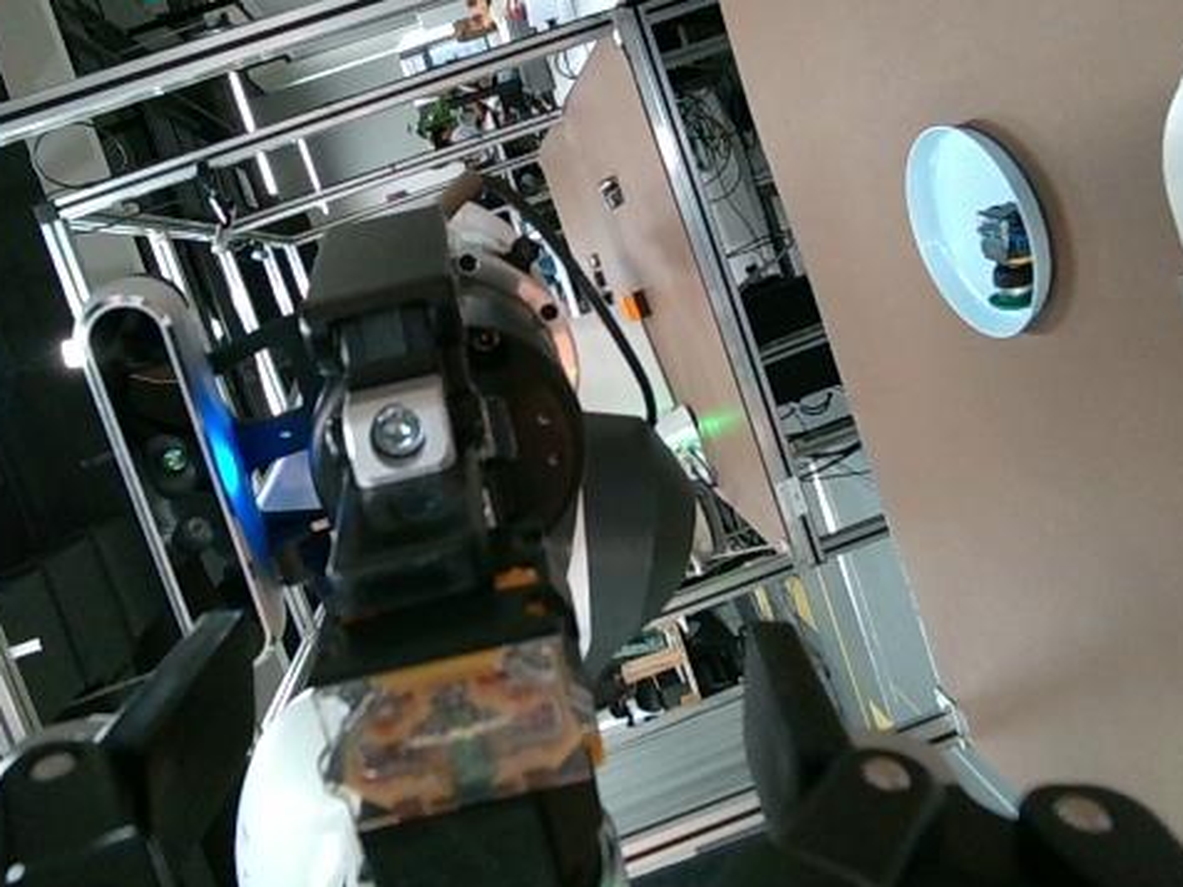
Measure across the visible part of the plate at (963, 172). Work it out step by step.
Real span ≈ 17.8 cm
Opposite edges: (946, 128), (1014, 333)
Span in the image = √((1014 - 946)² + (333 - 128)²) = 216 px
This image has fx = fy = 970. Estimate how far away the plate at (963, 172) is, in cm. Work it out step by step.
Depth = focal length × real span / span in the image = 970 × 17.8 / 216 = 79.9 cm
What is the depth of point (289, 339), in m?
0.259
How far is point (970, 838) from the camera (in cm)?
10.3
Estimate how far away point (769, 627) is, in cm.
14.1
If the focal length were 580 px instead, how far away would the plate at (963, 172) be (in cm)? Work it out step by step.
Depth = focal length × real span / span in the image = 580 × 17.8 / 216 = 47.8 cm
